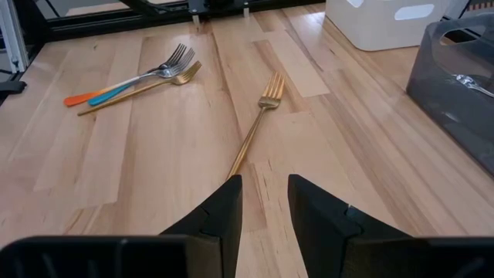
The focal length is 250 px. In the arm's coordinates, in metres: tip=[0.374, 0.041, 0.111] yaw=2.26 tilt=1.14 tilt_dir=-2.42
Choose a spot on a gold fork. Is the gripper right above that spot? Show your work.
Gold fork: pixel (255, 128)
Where the gripper would land: (268, 272)
Error right in the image ≈ -0.007 m
Error up in the image ≈ 0.158 m
Image right, in the arm's axes = (cos(yaw), sin(yaw)) = (cos(2.26), sin(2.26)) = (-0.636, 0.772)
Image up, in the arm's axes = (-sin(yaw), cos(yaw)) = (-0.772, -0.636)
Move = error right · image right + error up · image up = -0.007 · (-0.636, 0.772) + 0.158 · (-0.772, -0.636) = (-0.118, -0.106) m
New position = tip + move = (0.374, 0.041) + (-0.118, -0.106) = (0.256, -0.065) m
Length of the move = √((-0.118)² + (-0.106)²) = 0.159 m
Lined up (within 0.02 m)? 0.159 ≥ 0.02, so no
